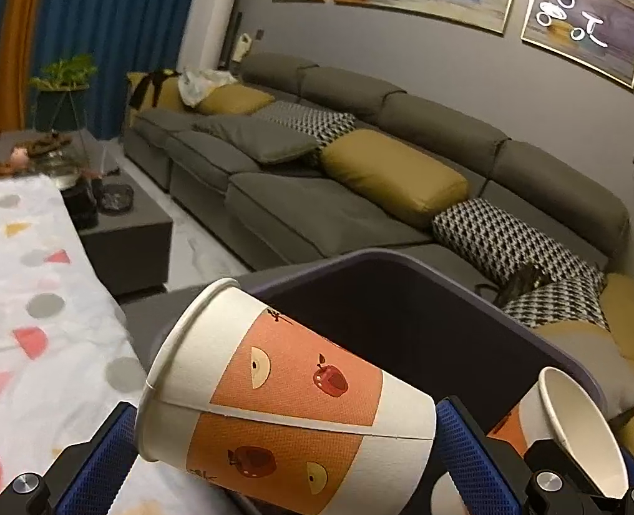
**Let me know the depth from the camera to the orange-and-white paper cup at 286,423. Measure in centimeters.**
9.1 cm

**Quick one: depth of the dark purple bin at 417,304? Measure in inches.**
12.3 in

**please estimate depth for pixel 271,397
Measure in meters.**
0.093 m

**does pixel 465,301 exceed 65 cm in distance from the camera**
no

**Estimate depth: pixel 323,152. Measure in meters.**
1.752 m

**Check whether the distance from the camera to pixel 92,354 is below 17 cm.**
no

